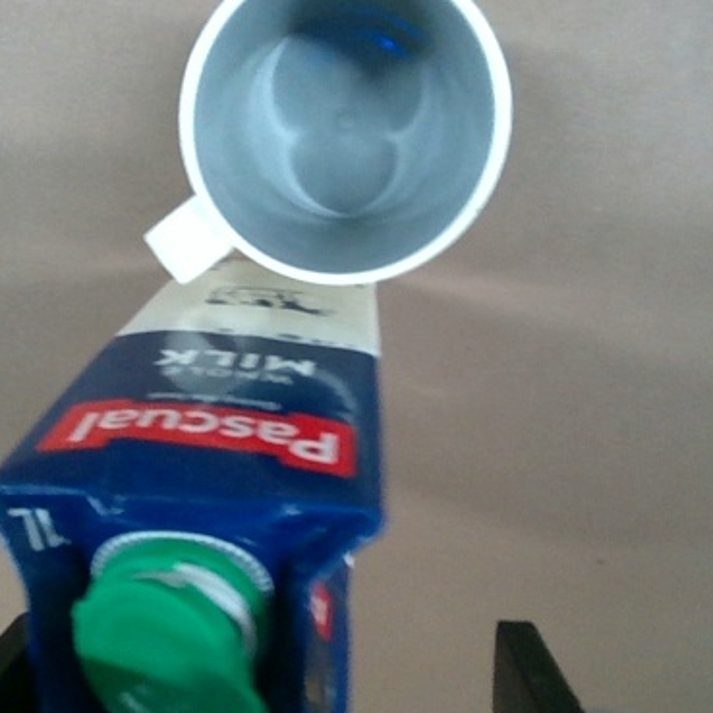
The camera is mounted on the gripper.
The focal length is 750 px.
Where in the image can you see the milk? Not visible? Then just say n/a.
(207, 489)

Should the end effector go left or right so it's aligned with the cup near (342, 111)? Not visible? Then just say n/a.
Right

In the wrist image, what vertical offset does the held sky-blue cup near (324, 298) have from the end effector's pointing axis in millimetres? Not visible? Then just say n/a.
n/a

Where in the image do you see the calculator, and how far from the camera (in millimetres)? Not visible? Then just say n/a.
n/a

